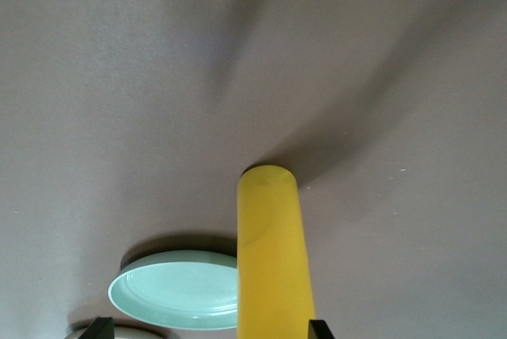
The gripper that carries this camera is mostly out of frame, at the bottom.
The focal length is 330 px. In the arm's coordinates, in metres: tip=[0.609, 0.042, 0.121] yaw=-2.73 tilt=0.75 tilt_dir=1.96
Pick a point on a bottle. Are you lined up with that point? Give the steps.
Bottle: pixel (274, 289)
Spot straight below the gripper: (222, 156)
Gap right in the picture ≈ 0.033 m
Gap up in the picture ≈ -0.008 m
Picture right, in the arm's axes = (cos(yaw), sin(yaw)) = (cos(-2.73), sin(-2.73)) = (-0.916, -0.400)
Picture up, in the arm's axes = (-sin(yaw), cos(yaw)) = (0.400, -0.916)
Move = gap right × picture right + gap up × picture up = 0.033 × (-0.916, -0.400) + (-0.008) × (0.400, -0.916) = (-0.033, -0.006) m
New position = tip + move = (0.609, 0.042) + (-0.033, -0.006) = (0.576, 0.036) m
Length of the move = √((-0.033)² + (-0.006)²) = 0.034 m
Lined up (within 0.02 m)? 0.034 ≥ 0.02, so no
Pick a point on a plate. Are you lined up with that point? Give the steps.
Plate: pixel (176, 289)
Spot straight below the gripper: (222, 156)
Gap right in the picture ≈ -0.066 m
Gap up in the picture ≈ -0.216 m
Picture right, in the arm's axes = (cos(yaw), sin(yaw)) = (cos(-2.73), sin(-2.73)) = (-0.916, -0.400)
Picture up, in the arm's axes = (-sin(yaw), cos(yaw)) = (0.400, -0.916)
Move = gap right × picture right + gap up × picture up = -0.066 × (-0.916, -0.400) + (-0.216) × (0.400, -0.916) = (-0.026, 0.224) m
New position = tip + move = (0.609, 0.042) + (-0.026, 0.224) = (0.583, 0.266) m
Length of the move = √((-0.026)² + 0.224²) = 0.226 m
Lined up (within 0.02 m)? 0.226 ≥ 0.02, so no
